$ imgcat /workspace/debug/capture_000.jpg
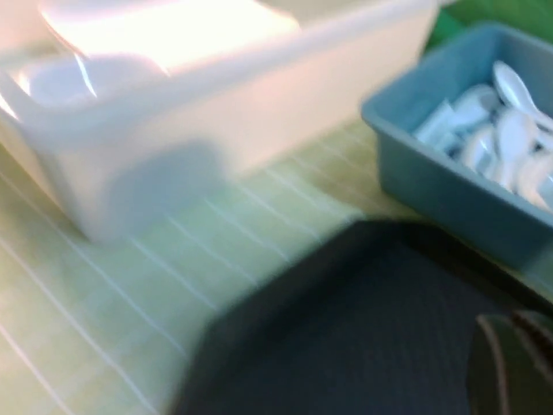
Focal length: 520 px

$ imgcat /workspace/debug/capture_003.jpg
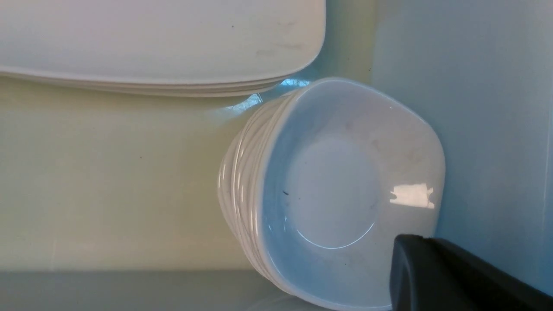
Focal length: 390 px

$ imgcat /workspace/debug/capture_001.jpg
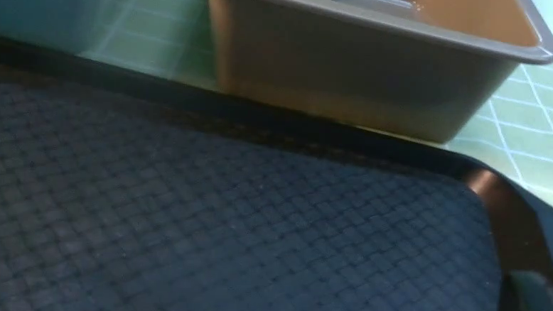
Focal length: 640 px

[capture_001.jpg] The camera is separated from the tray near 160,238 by 12.4 inches.
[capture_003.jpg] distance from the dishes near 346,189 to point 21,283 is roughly 7.9 inches
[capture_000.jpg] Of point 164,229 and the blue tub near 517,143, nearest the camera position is point 164,229.
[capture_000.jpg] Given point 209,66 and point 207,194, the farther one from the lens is point 207,194.
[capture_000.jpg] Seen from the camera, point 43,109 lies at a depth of 13.5 inches.
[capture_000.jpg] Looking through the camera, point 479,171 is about 21.4 inches away.
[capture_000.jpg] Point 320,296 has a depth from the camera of 16.3 inches.
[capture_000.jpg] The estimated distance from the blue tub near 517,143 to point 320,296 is 12.4 inches.
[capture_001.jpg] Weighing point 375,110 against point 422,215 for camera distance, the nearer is point 422,215.
